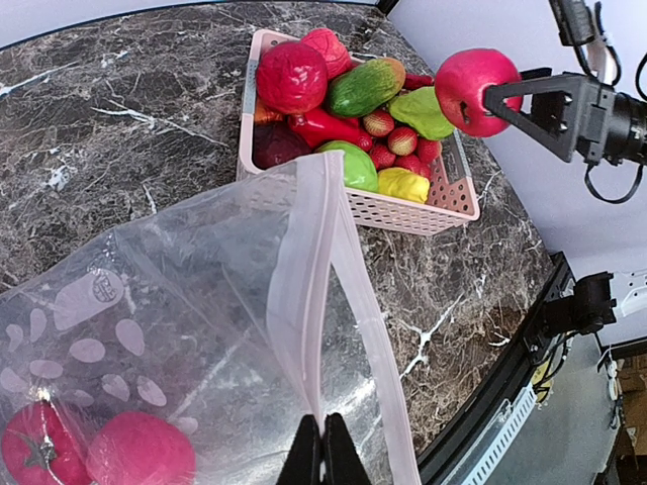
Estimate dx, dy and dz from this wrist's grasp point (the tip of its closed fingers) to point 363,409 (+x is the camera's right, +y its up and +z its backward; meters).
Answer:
(0.048, -0.117, -0.235)

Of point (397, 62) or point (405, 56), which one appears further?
point (405, 56)

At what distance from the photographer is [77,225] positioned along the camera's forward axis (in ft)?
0.903

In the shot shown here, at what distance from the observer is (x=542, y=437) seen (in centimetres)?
43.5

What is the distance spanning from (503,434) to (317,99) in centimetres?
50.5

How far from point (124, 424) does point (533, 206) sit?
2.638 feet

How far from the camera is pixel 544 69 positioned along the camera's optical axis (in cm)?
25.0

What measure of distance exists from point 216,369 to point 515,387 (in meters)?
0.441

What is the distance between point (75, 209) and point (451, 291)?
0.459 m

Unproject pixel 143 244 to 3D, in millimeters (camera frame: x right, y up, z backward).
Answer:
(-160, 0, -297)

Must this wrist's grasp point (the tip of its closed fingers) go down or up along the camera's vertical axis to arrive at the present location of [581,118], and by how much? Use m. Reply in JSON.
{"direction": "up", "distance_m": 0.143}

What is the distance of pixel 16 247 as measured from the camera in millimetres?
241

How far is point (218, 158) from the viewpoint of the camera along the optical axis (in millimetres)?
365

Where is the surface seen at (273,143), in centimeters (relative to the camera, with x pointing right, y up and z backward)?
(-3.8, 9.3, -31.3)

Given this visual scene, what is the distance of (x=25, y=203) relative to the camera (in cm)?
25.5

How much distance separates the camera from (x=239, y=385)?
0.893 feet

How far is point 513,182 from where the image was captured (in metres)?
0.681

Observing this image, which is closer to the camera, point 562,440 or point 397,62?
point 397,62

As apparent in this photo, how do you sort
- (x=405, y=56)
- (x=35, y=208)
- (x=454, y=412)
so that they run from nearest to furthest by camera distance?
(x=35, y=208) → (x=454, y=412) → (x=405, y=56)

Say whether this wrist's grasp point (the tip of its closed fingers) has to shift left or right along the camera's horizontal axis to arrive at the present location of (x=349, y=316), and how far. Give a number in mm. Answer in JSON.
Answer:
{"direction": "right", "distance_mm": 34}

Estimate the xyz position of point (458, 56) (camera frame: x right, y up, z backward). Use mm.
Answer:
(117, 153, -237)

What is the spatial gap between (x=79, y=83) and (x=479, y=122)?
0.429 metres

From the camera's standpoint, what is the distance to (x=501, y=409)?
0.414 m

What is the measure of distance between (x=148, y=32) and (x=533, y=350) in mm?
759

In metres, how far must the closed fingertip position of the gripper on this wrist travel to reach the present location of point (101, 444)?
0.194

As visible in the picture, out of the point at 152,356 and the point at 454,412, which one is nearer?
the point at 152,356

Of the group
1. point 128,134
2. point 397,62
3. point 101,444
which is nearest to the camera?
point 101,444
